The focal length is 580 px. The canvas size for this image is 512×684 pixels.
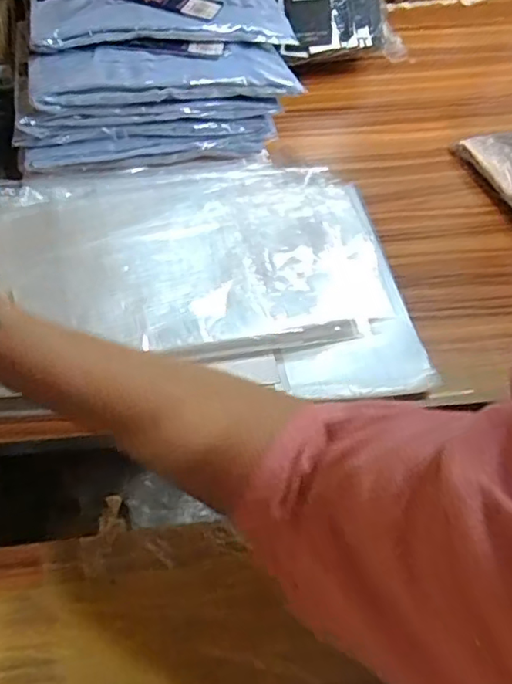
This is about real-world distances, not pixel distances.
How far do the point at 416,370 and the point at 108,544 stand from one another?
26.8 cm

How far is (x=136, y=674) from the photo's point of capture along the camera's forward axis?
373 mm

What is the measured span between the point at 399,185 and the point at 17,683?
540 millimetres

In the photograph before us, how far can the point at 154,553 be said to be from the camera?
1.325 ft

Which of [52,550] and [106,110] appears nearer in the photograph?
[52,550]

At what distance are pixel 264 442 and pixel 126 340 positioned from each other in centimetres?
17.3

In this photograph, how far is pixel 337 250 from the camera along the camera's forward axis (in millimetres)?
520

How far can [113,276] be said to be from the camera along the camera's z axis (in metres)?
0.456

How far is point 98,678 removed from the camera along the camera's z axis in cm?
36.8

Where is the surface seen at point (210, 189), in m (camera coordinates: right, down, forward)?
(-0.046, -0.147, 0.526)

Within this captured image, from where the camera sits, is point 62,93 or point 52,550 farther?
point 62,93

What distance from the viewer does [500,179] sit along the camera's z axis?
0.634 m

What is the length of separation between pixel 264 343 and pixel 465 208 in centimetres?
28.6

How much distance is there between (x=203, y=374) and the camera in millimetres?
334

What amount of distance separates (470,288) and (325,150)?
0.699 ft

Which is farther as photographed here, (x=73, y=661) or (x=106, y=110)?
(x=106, y=110)

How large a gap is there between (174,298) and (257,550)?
19.2 centimetres

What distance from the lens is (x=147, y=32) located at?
493 millimetres

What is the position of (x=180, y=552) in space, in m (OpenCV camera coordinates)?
(-0.055, 0.130, 0.407)

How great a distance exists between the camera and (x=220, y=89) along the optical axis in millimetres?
507

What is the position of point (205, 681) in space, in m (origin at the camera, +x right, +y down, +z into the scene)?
(-0.037, 0.189, 0.379)
